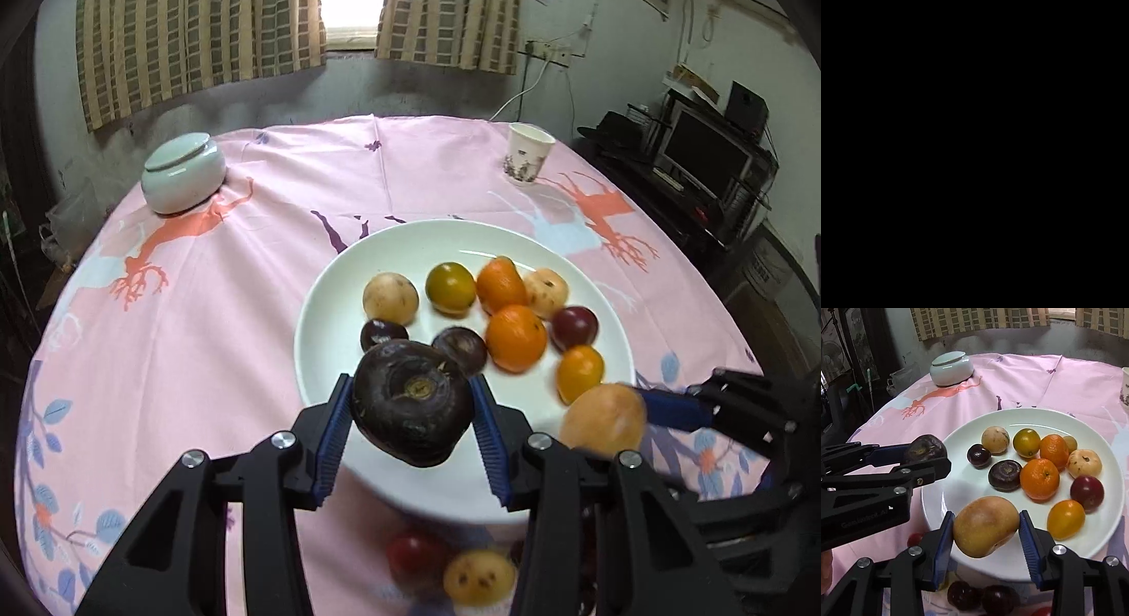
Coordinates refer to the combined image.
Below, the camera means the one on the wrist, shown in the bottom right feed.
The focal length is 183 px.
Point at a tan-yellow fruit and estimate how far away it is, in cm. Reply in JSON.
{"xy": [985, 527], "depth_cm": 10.1}
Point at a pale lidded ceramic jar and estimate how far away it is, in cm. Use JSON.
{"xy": [951, 367], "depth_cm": 46.3}
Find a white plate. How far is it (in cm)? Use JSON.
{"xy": [1106, 460], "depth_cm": 20.6}
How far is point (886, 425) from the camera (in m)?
0.42
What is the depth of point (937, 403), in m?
0.44
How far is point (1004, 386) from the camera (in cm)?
43.1
